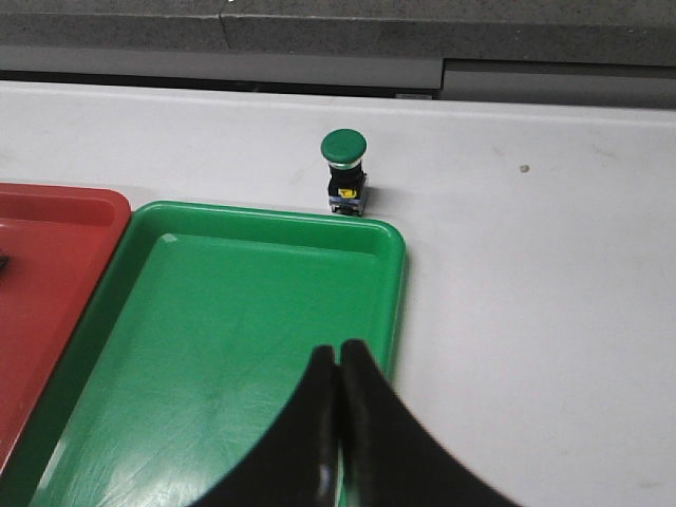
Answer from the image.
- is the green tray near column 212, row 306 close enough for the fingertips if they can only reach 8 in?
1. No
2. Yes
- 1.
- In this photo, which way must the green button travel vertically to reach the green tray near column 212, row 306: up or down?
1. up
2. down
- 2.
- Which direction, right or left, would a robot push the green button to get it to the green tray near column 212, row 306?
1. left
2. right
- 1.
